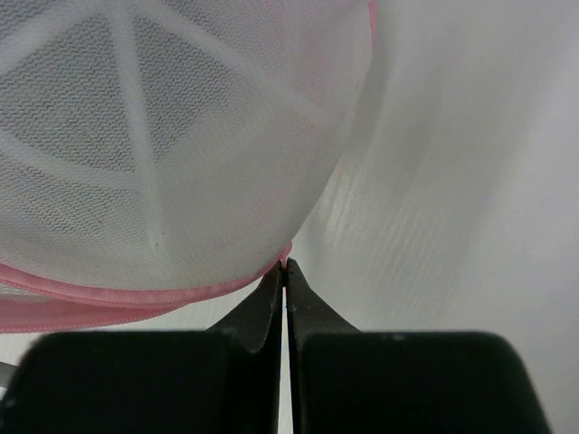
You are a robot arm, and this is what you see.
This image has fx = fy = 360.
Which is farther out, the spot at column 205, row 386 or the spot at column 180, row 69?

the spot at column 180, row 69

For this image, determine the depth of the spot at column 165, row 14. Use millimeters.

91 millimetres

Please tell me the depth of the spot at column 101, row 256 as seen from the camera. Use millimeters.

98 millimetres

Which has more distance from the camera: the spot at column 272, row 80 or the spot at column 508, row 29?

the spot at column 508, row 29

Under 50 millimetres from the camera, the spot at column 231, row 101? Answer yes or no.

no

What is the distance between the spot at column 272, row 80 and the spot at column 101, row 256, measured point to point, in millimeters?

73 millimetres

